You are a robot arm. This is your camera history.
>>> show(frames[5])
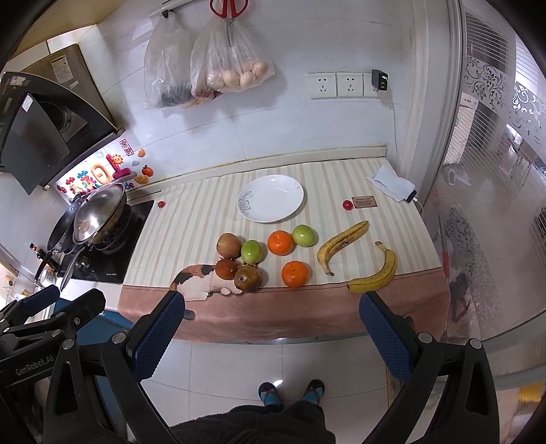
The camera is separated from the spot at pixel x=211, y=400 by 93 centimeters.
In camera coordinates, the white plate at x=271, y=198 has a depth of 68 centimeters.
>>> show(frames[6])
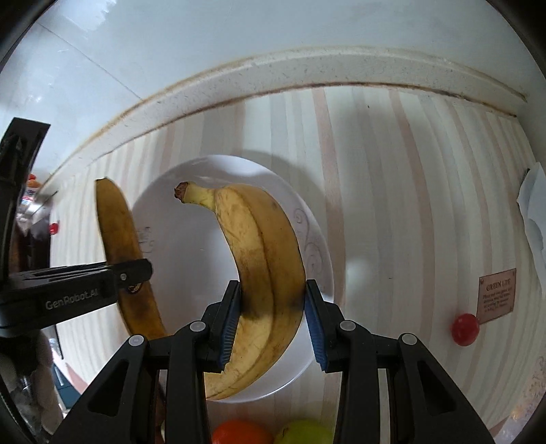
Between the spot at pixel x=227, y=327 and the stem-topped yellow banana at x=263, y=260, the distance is 4 centimeters.
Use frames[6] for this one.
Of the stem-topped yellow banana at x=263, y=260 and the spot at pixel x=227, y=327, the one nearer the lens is the spot at pixel x=227, y=327.
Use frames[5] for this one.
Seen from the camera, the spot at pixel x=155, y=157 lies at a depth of 74 centimeters.
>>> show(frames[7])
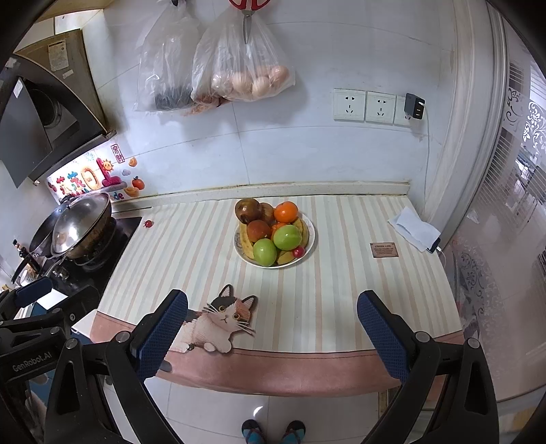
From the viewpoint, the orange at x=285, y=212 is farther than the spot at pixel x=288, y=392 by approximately 22 centimeters.
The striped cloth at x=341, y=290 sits 44 centimeters from the camera.
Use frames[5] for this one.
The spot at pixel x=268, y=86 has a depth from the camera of 54 centimeters.
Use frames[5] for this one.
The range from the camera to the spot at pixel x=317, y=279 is 49 centimeters.
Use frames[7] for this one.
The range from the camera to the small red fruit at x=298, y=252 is 47 centimeters.
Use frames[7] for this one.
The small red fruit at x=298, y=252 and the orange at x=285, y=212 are 11 centimeters apart.
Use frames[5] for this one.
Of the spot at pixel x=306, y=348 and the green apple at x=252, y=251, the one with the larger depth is the spot at pixel x=306, y=348.
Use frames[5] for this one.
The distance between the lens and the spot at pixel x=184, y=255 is 61 centimeters.
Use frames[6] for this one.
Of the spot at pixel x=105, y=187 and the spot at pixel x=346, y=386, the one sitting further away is the spot at pixel x=105, y=187.
